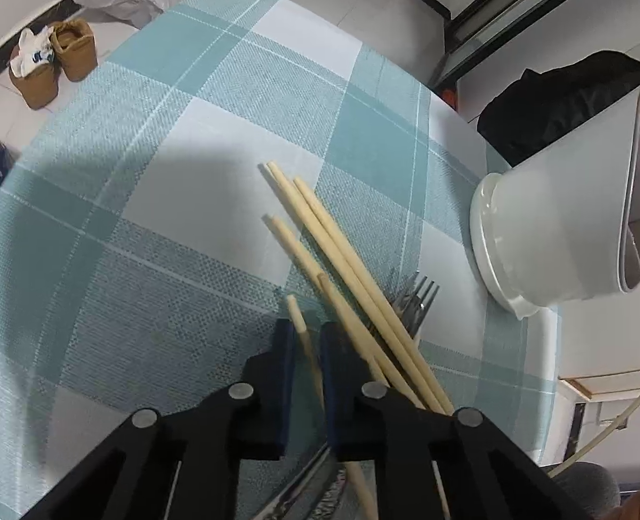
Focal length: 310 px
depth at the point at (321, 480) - 9.4 centimetres
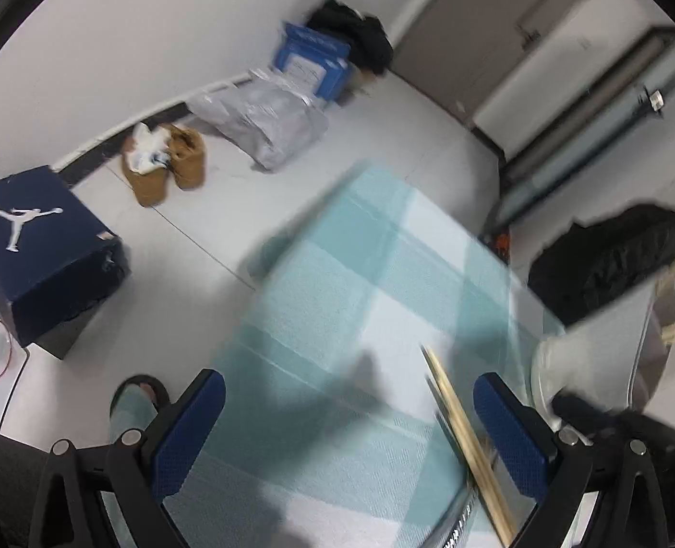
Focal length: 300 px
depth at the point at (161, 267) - 45.0 centimetres
